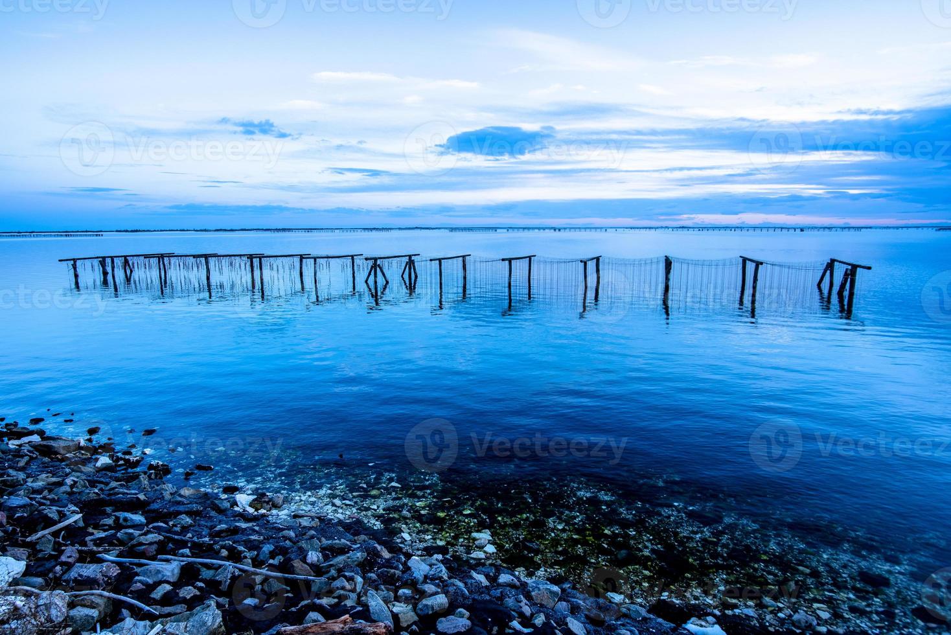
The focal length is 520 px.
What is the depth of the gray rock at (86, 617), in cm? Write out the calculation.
Opposite edges: (66, 617), (100, 617)
True size ≈ 39.6 cm
Size in pixels = 100 − 66 = 34 px
Depth = focal length × true size ÷ size in pixels = 520 × 39.6 ÷ 34 = 605.6 cm
